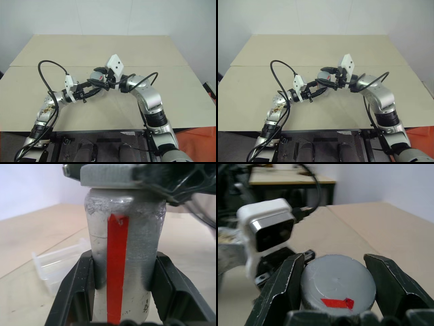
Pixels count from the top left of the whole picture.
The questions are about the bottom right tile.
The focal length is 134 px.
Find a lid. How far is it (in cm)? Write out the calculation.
Pixel: (336, 278)
Endpoints: (300, 285), (375, 285)
Span in pixels = 375 - 300 = 75 px
Real span ≈ 4.4 cm
Distance = focal length · real span / span in pixels = 134 · 4.4 / 75 = 7.9 cm
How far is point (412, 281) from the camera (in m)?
0.063
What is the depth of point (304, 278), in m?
0.081
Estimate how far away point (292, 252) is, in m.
0.165
